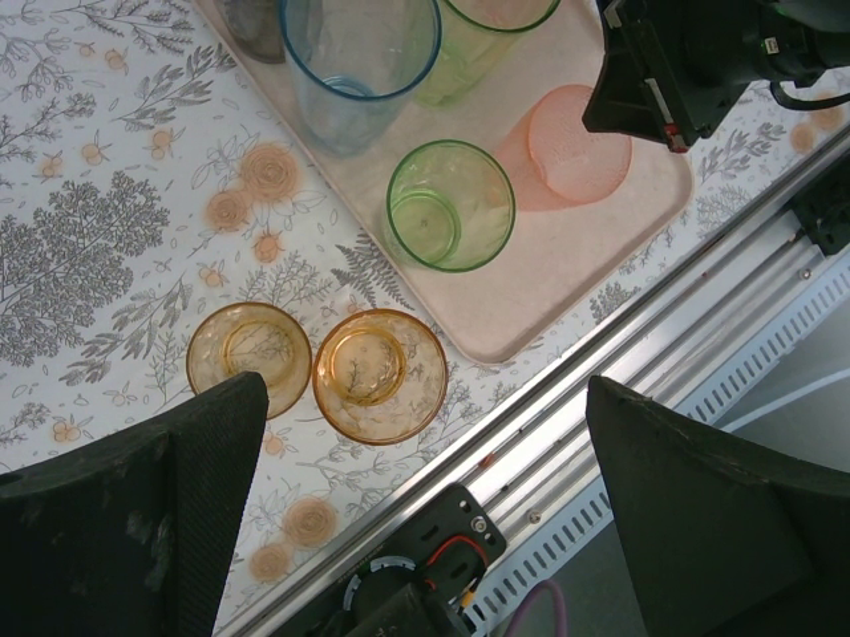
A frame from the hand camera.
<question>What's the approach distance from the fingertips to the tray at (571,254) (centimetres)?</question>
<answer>Approx. 24.6 centimetres.</answer>
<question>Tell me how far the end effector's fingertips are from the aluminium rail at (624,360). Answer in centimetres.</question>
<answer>Estimated at 35.6 centimetres.</answer>
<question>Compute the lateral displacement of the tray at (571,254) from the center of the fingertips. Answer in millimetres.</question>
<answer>From here, 124 millimetres right.</answer>
